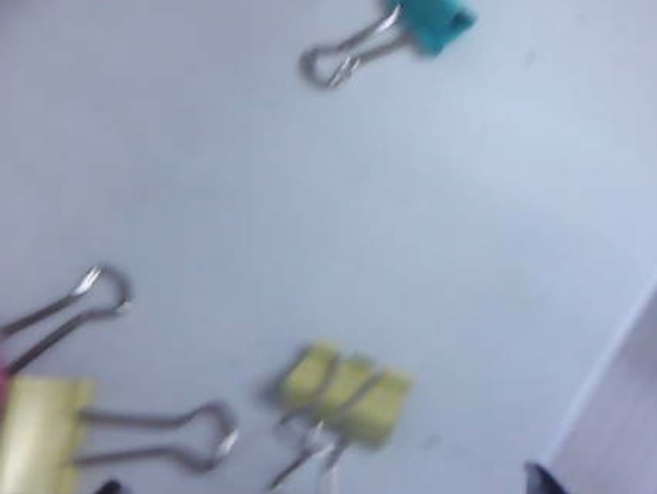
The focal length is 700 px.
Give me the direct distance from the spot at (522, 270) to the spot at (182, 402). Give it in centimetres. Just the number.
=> 9
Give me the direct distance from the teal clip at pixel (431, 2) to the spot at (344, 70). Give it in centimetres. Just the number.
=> 3
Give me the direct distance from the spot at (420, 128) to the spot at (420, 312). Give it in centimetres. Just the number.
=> 5
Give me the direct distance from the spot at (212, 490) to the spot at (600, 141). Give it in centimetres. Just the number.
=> 13
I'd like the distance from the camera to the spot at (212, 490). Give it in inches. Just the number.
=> 6
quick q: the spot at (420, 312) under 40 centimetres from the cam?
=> yes
